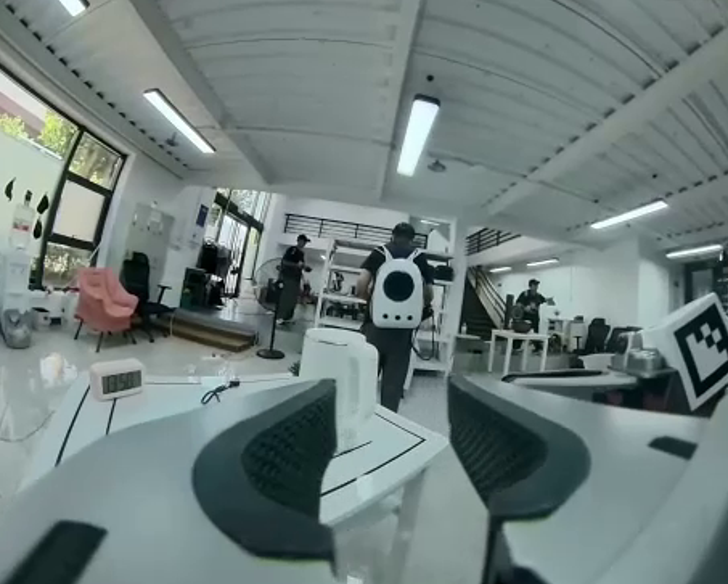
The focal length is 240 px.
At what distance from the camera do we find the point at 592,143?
142.9 centimetres

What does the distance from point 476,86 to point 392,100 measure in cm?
70.8

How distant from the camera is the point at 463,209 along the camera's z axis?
151.10 inches

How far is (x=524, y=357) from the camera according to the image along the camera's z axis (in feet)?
12.534

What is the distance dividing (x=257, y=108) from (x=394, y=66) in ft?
5.379

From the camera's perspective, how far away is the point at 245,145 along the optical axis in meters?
2.782

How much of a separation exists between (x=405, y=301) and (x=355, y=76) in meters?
1.891

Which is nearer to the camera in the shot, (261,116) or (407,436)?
(407,436)

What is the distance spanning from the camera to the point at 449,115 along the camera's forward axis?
1.837 metres

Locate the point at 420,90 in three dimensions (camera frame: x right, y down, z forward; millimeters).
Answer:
(440, -1708, 1622)

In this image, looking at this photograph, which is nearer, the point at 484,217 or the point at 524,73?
the point at 524,73

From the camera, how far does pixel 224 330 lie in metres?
3.512

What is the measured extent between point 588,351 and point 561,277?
1681 mm

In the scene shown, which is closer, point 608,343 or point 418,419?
point 418,419

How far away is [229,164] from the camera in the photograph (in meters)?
3.582

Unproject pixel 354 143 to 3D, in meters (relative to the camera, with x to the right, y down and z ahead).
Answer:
(-0.152, -1.774, 2.619)

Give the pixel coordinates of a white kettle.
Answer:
[341,374]

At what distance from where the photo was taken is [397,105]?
5.440 feet
